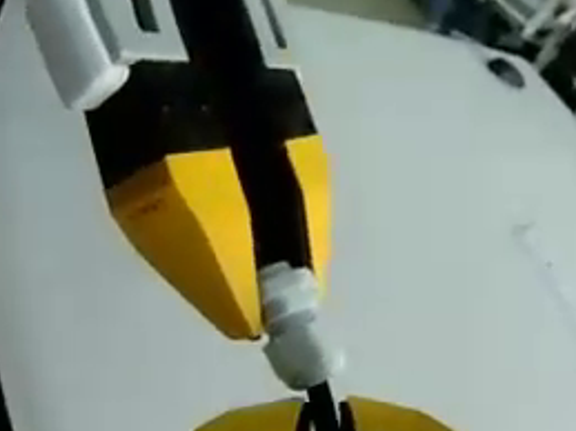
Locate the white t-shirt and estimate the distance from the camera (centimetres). I can't see the white t-shirt here.
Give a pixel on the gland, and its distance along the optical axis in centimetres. (299, 318), 11.2cm
